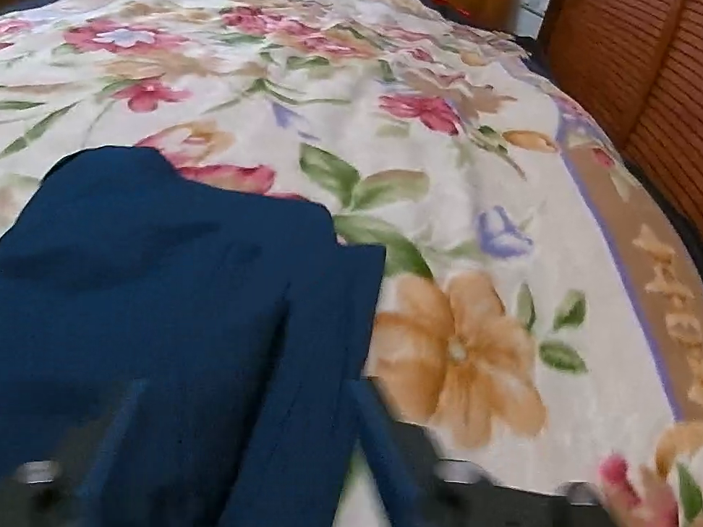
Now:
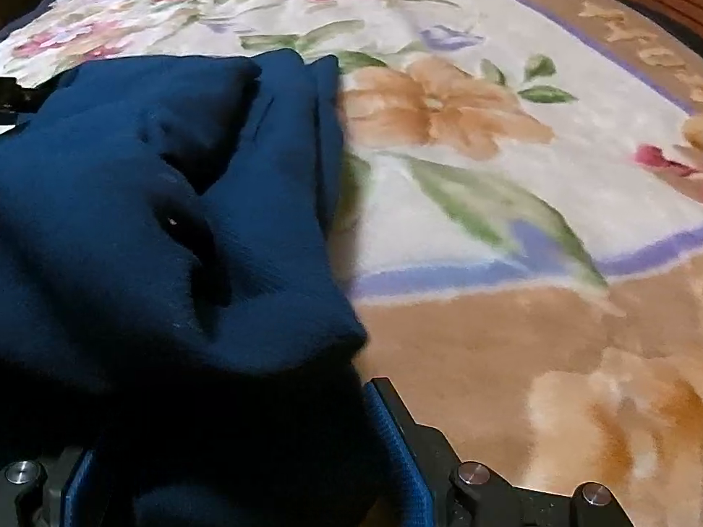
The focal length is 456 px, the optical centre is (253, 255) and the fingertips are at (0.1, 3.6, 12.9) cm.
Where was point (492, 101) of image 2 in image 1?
[511, 360]
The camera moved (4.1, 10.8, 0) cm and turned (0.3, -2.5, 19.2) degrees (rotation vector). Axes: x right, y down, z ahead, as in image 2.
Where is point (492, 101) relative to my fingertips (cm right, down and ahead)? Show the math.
Same point in image 1: (511, 360)
Lens distortion: too large to triangulate
Depth by eye ≈ 24.8 cm
Right of the camera ≈ 15.2 cm
Down from the camera ≈ -9.8 cm
From the fingertips = (right, down, depth) - fingertips = (15.2, -9.8, 24.8) - (0.1, 3.6, 12.9) = (15.1, -13.4, 11.9) cm
Would the fingertips close on that exact spot? no
